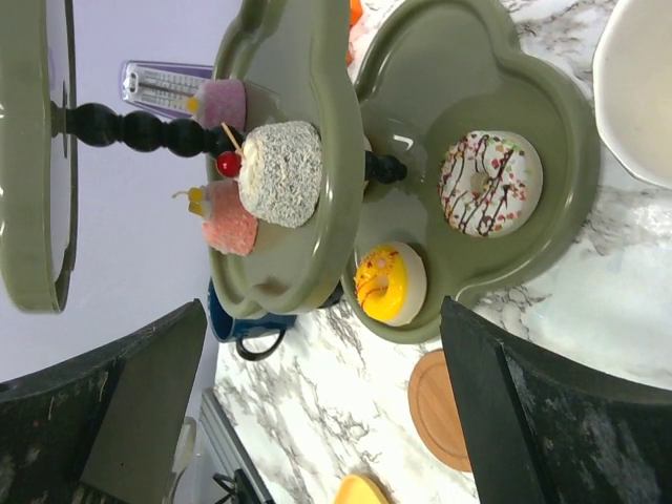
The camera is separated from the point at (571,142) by 23.0 cm.
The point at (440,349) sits 32.2 cm from the camera.
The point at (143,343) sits 10.2 cm from the camera.
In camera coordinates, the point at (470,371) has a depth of 11.4 cm.
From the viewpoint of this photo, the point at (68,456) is 7.3 cm away.
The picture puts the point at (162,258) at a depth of 67.3 cm.
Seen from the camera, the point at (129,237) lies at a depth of 63.6 cm.
